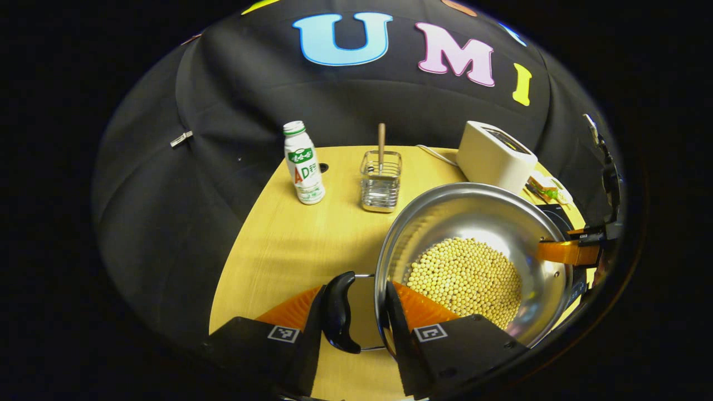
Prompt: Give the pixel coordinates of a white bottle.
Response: (302, 164)

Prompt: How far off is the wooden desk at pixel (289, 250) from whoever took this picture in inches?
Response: 12

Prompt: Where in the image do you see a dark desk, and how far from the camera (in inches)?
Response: Not in view.

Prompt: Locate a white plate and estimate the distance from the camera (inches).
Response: Not in the image.

